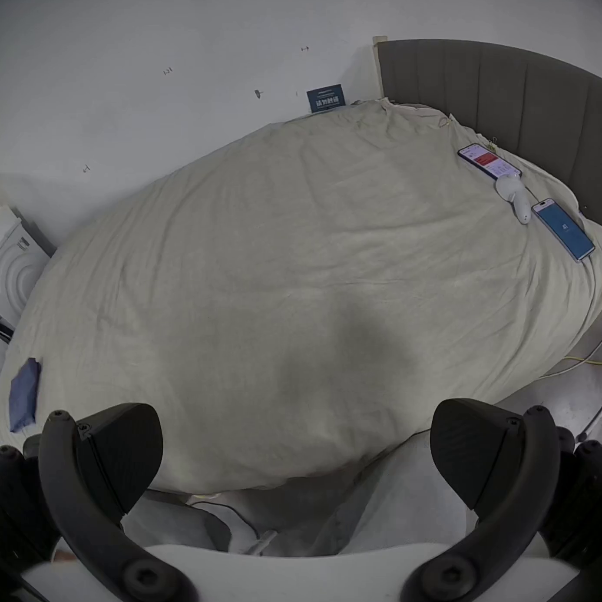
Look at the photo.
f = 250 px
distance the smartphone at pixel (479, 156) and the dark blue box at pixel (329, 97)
about 84.9 cm

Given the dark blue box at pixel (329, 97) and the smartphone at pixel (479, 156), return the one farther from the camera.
the dark blue box

